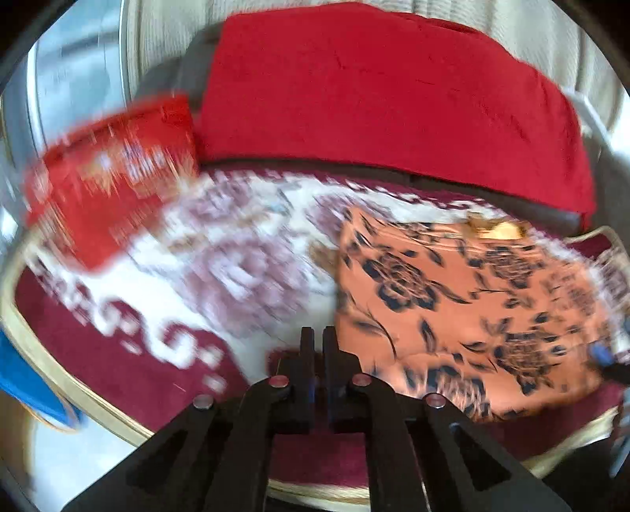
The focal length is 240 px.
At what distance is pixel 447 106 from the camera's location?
41.3cm

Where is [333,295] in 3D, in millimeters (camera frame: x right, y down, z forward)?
(19, 24, 234)

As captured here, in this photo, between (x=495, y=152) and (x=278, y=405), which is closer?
(x=278, y=405)

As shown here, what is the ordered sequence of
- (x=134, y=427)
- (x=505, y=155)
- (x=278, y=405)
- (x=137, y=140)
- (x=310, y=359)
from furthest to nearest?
(x=505, y=155), (x=137, y=140), (x=134, y=427), (x=310, y=359), (x=278, y=405)

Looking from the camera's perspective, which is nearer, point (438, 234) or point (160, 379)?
point (160, 379)

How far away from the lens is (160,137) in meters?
0.292

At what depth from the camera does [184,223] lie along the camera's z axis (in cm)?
31.9

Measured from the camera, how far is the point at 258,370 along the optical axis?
0.590 ft

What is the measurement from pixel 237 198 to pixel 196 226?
0.087 m

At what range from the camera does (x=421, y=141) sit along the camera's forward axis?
0.441 m

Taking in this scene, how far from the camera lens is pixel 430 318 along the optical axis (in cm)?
19.8

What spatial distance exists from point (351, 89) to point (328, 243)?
0.414m

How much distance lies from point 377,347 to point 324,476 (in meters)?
0.110

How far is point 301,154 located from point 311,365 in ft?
1.566

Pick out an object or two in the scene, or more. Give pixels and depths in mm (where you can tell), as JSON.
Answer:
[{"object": "orange cloth", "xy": [473, 311], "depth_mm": 208}, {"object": "floral blanket", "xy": [130, 378], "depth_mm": 163}, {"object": "red tin", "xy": [114, 177]}, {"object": "large red cushion", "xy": [386, 99], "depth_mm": 430}]

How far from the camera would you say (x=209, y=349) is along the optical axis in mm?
190

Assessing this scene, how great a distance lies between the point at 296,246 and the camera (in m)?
0.275

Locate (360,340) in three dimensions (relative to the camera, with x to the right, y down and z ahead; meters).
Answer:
(0.036, 0.054, 0.179)
